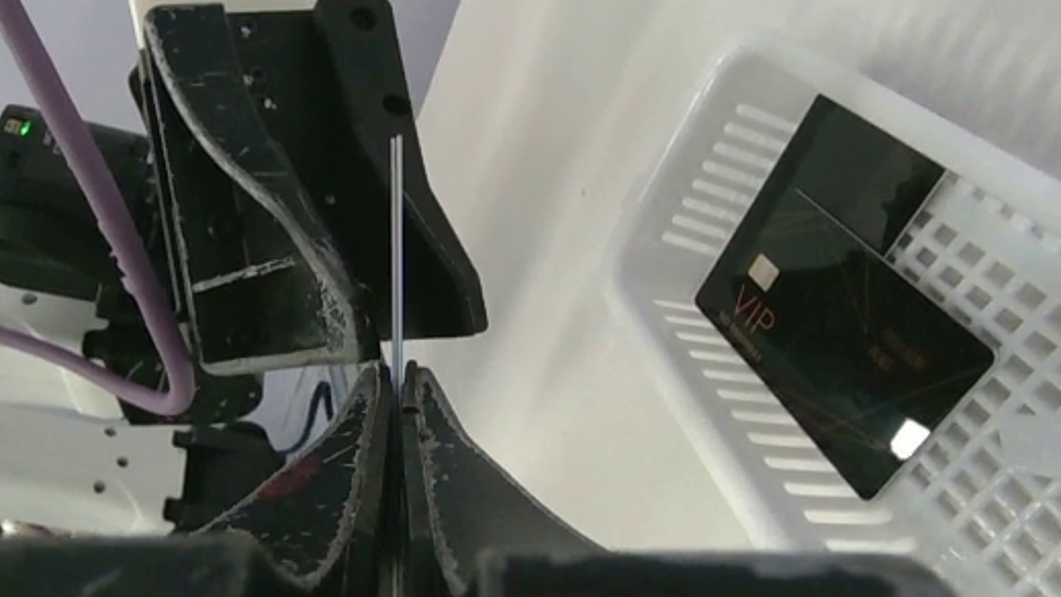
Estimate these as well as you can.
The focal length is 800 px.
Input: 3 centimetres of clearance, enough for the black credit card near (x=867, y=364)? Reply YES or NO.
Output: NO
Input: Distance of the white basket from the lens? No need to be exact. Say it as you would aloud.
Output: Nineteen centimetres
